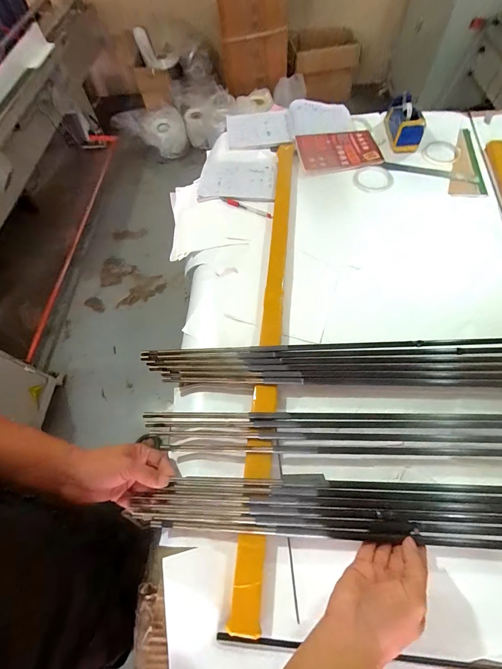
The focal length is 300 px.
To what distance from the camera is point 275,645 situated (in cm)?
36.4

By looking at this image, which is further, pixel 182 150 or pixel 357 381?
pixel 182 150

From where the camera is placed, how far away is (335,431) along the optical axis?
456 mm

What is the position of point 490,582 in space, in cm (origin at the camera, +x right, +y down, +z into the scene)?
(30.6, 31.6, 38.3)

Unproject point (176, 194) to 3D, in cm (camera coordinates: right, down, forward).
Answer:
(-19.3, -36.4, 78.1)

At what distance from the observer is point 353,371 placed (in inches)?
19.71

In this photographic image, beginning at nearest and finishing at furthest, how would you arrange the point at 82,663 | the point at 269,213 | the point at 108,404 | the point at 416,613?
1. the point at 416,613
2. the point at 82,663
3. the point at 269,213
4. the point at 108,404

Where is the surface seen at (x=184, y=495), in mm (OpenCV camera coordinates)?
(-94, 227, 424)

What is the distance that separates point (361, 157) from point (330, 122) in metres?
0.156

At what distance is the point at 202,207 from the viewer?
74.8cm

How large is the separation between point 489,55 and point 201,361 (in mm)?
2001

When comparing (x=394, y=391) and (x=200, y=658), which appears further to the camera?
(x=394, y=391)

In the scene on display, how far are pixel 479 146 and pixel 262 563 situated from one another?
3.320 feet

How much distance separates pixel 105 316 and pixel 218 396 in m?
1.420

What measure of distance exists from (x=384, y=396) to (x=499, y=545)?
223 mm

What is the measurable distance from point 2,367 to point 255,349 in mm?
1192

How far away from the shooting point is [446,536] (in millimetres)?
386

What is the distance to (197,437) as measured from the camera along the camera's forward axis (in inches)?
18.63

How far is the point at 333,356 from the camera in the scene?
509 mm

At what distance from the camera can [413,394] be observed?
1.627ft

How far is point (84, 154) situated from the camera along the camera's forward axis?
224.9 centimetres

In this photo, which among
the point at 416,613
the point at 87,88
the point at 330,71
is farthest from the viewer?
the point at 87,88

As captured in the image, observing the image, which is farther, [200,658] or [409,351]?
[409,351]
